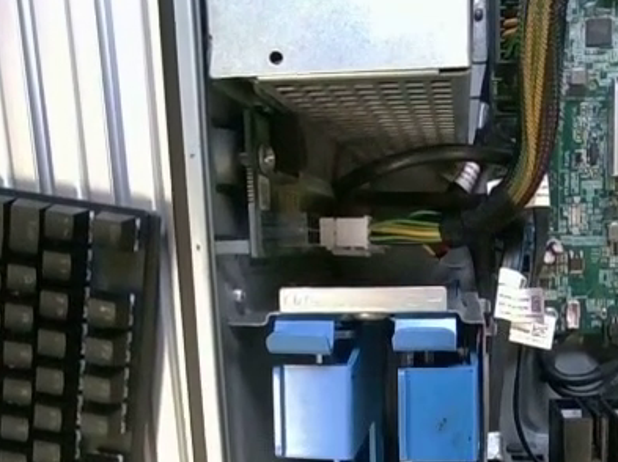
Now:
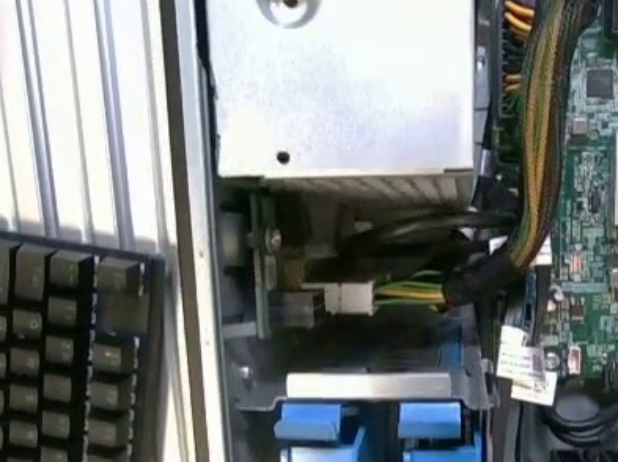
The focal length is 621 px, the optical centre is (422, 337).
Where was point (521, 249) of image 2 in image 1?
[519, 183]
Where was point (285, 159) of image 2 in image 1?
[278, 59]
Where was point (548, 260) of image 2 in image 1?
[546, 202]
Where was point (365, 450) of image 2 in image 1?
[359, 369]
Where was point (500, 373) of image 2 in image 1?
[498, 314]
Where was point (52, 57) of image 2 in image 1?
[48, 12]
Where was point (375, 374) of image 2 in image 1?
[368, 288]
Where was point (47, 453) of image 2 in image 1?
[41, 410]
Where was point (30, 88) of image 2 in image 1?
[26, 44]
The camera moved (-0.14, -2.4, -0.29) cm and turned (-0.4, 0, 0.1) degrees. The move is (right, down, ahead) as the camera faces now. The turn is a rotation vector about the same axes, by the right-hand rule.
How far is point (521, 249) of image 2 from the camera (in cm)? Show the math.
Same point in image 1: (519, 183)
Lens distortion: small
Without the rotation = (519, 183) rotated by (0.4, 0, -0.1) degrees = (519, 178)
Parallax in y = 178 − 249 = -71 px
Pixels from centre = 178 − 337 = -159 px
Depth = (focal length × move down − pixels from centre × move ahead) / parallax = (621 × (-2.4) − (-159) × (-0.29)) / (-71) = (-1490.4 − 46.11) / (-71) = -1536.51 / (-71) = 21.6 cm
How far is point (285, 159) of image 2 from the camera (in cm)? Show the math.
Same point in image 1: (278, 59)
Lens distortion: small
Without the rotation = (278, 59) rotated by (0.4, 0, -0.1) degrees = (277, 54)
Parallax in y = 54 − 159 = -105 px
Pixels from centre = 54 − 337 = -283 px
Depth = (focal length × move down − pixels from centre × move ahead) / parallax = (621 × (-2.4) − (-283) × (-0.29)) / (-105) = (-1490.4 − 82.07) / (-105) = -1572.47 / (-105) = 15.0 cm
